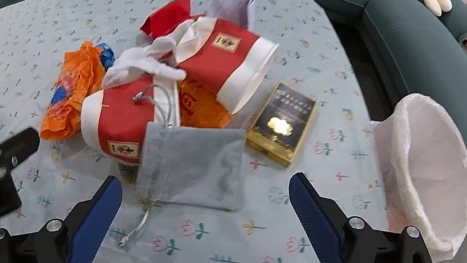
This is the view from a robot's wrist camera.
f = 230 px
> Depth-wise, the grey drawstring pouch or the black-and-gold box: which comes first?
the grey drawstring pouch
